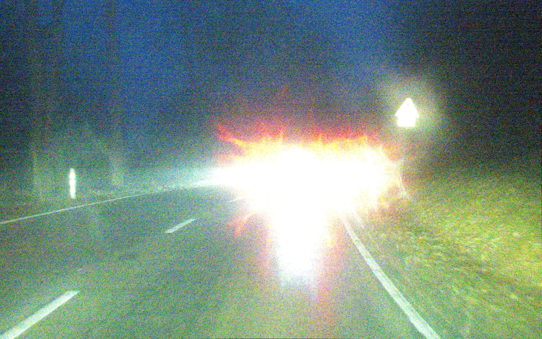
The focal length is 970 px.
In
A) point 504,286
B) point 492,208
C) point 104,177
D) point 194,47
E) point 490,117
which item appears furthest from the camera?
point 194,47

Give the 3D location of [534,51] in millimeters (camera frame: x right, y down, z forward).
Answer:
(8415, -3594, 30650)

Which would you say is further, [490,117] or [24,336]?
[490,117]

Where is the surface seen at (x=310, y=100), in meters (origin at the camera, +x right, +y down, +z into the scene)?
(1.11, -1.75, 25.85)

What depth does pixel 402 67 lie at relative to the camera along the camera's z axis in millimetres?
34404

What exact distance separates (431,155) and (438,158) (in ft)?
0.87

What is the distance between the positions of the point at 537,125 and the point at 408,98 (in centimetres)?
741

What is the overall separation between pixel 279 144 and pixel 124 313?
17.0 meters

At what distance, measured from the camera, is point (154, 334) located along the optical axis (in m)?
8.30

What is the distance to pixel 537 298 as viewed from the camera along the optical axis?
31.5 feet

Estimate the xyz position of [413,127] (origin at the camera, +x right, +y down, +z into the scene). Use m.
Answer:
(5.15, -1.38, 34.48)

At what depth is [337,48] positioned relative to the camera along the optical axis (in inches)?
1366

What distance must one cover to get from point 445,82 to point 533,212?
21402 mm

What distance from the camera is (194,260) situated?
44.2ft

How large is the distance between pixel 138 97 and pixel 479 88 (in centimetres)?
2073

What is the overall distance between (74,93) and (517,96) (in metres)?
20.7

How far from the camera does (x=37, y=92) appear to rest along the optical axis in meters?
41.6

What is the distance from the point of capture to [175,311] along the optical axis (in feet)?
30.1

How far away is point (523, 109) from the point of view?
2851 centimetres

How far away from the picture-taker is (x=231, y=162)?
25.8 metres

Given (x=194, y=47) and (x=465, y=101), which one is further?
(x=194, y=47)

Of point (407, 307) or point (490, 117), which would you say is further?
point (490, 117)

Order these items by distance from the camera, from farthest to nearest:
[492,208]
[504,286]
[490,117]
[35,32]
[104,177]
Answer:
1. [35,32]
2. [490,117]
3. [104,177]
4. [492,208]
5. [504,286]
